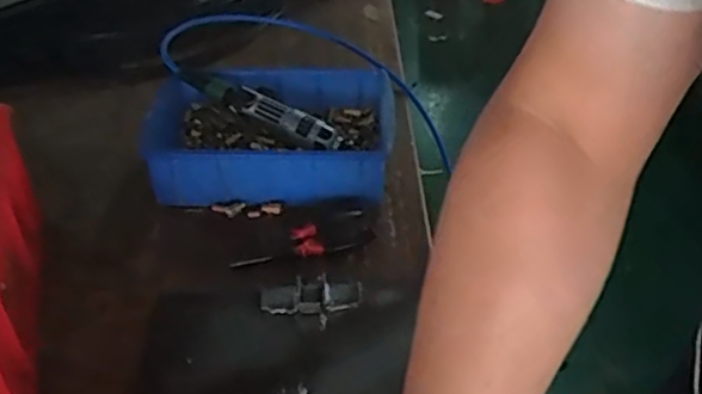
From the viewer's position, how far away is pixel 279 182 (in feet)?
2.777

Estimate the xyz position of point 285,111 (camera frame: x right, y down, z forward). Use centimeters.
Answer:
(-8.0, -10.5, 89.8)

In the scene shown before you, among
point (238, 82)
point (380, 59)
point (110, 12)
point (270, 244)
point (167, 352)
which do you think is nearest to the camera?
point (167, 352)

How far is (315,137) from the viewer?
2.916 ft

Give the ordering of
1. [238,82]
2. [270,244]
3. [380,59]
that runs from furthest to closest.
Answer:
[380,59], [238,82], [270,244]

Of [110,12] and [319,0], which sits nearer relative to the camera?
[110,12]

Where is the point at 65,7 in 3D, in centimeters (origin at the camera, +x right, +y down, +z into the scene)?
(-41.1, -27.2, 105.1)

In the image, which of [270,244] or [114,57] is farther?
[114,57]

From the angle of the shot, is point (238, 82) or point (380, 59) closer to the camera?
point (238, 82)

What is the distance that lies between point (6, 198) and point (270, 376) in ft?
1.013

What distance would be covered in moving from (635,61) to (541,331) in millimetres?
139

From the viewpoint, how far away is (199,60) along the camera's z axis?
1.140 m

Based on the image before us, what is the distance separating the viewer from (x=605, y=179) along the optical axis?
0.375 meters

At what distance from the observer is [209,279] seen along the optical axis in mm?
761

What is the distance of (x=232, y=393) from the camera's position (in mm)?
648

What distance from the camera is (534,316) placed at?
1.189 ft

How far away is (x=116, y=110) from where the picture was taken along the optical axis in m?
1.052

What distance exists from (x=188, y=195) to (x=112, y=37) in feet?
1.099

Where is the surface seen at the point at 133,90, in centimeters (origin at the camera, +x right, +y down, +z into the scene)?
(-31.6, -15.5, 105.9)

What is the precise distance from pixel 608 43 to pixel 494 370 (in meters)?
0.166

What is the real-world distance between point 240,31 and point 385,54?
0.228m

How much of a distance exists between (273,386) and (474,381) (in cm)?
34.6

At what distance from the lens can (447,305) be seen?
0.366 metres
